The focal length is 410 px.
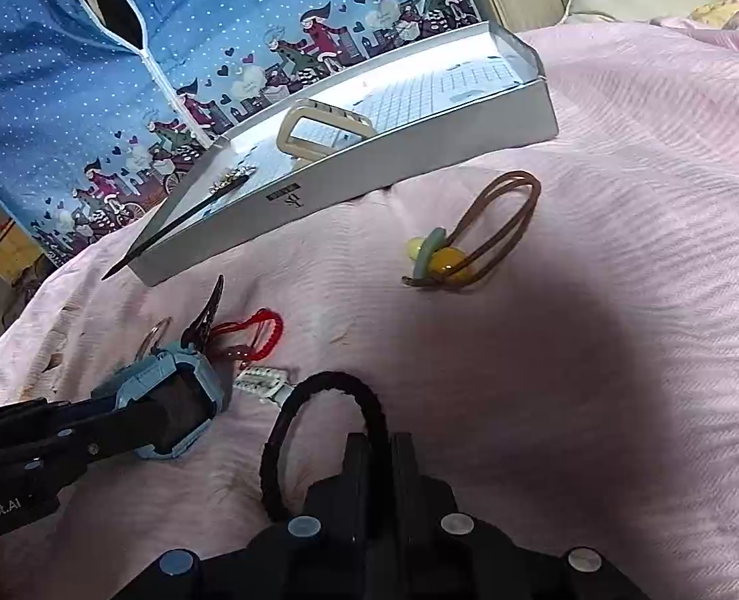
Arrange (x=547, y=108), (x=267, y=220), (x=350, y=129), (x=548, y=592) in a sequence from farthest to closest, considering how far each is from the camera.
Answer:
(x=267, y=220), (x=350, y=129), (x=547, y=108), (x=548, y=592)

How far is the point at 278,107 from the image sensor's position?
0.452 metres

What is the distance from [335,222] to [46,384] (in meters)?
0.327

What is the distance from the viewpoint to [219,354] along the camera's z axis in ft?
0.690

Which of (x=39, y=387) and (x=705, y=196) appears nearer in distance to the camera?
(x=705, y=196)

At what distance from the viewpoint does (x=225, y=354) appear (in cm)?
20.7

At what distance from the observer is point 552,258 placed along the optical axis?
13.3 centimetres

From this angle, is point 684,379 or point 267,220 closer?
point 684,379

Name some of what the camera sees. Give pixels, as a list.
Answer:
- black hair tie (316, 404)

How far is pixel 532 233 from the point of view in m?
0.147

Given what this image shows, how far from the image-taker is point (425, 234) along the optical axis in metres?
0.197

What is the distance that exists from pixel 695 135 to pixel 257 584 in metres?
0.222

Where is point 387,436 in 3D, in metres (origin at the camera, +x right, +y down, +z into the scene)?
(0.006, 0.042, 0.122)

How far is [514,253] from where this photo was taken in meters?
0.146

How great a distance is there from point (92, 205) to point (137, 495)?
4.005ft

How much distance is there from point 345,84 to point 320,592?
0.468 meters

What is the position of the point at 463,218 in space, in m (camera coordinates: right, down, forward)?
(0.042, -0.037, 0.181)

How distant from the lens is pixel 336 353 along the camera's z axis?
6.44 inches
